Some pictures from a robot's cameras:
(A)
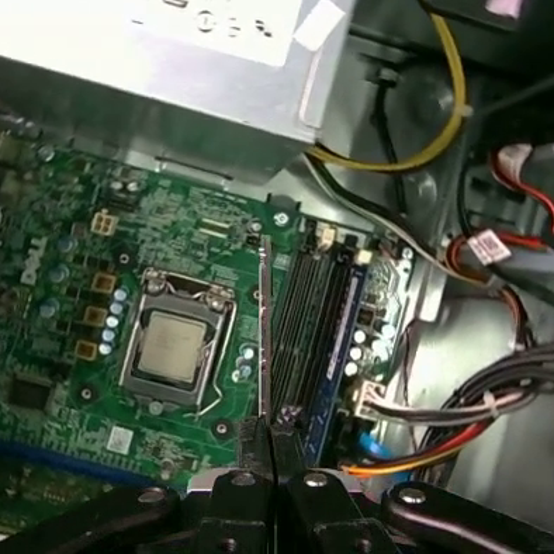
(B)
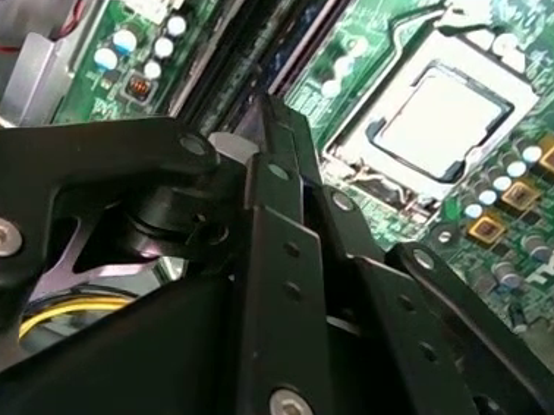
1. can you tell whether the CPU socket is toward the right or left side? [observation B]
right
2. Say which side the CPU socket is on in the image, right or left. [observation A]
left
